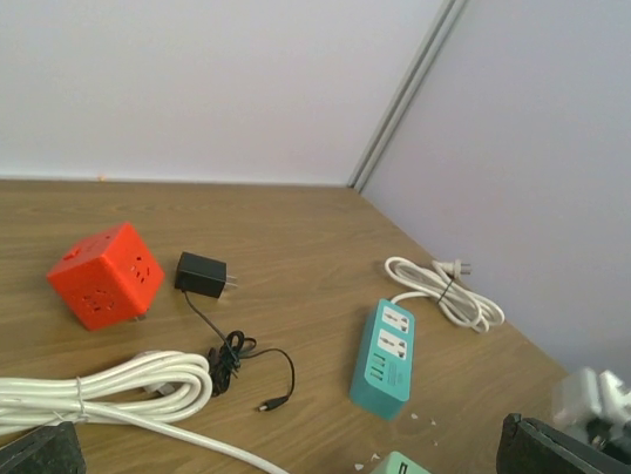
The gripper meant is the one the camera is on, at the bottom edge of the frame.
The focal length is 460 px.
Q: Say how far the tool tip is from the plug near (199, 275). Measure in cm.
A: About 38.2 cm.
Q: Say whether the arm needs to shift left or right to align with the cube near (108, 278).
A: Left, no doubt.
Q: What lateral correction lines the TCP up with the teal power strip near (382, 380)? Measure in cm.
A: 9.2 cm right to line up with the teal power strip near (382, 380).
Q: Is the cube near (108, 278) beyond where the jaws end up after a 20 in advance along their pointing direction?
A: No
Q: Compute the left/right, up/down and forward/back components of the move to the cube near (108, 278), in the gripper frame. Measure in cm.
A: Using the gripper's own axes, the move from the fingertips to the cube near (108, 278) is 13.6 cm left, 7.4 cm down and 24.8 cm forward.
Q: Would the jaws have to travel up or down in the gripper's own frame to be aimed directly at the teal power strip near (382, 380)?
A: For pointing at the teal power strip near (382, 380), the required vertical shift in the gripper's own frame is down.
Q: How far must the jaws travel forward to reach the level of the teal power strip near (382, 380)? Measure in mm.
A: 289 mm or so.
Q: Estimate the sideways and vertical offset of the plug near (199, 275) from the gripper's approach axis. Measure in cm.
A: To line the gripper up with the plug near (199, 275) in its own frame, it should move 8.7 cm left and 11.8 cm down.
